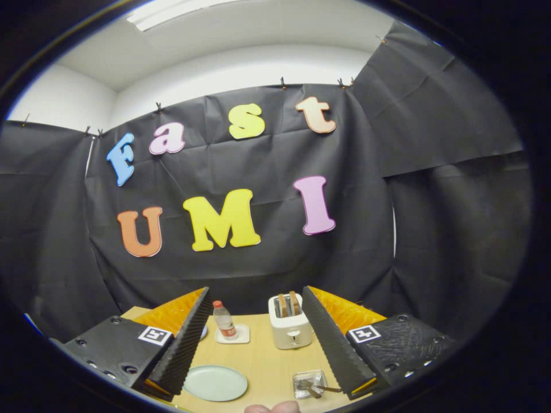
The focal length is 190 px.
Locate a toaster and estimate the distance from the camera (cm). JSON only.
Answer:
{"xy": [290, 328], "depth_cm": 41.7}

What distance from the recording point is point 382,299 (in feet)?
2.598

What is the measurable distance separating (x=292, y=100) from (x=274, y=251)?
99.4cm

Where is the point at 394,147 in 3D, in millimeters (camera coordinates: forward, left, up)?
(731, -596, 333)

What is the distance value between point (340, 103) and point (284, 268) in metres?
1.117

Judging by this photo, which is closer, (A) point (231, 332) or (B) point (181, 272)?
(A) point (231, 332)

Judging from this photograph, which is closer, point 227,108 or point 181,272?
point 181,272

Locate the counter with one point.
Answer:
[264,355]

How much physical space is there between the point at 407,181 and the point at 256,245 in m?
0.807

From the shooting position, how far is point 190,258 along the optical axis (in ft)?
2.680

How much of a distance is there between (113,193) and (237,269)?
94.9 cm

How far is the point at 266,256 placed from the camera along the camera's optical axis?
83.7 centimetres

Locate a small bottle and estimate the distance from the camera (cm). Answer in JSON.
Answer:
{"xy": [225, 321], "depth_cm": 49.0}

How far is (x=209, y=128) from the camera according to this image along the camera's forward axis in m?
0.900

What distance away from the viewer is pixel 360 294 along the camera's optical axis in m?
0.821

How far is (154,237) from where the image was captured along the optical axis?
2.666 ft

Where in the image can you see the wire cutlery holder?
[309, 383]

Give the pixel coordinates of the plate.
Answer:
[215,383]

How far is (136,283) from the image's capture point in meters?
0.760

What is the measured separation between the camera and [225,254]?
83.2cm

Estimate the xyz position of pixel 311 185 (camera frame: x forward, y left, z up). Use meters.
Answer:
(0.878, -0.174, 0.116)

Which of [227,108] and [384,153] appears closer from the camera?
[384,153]
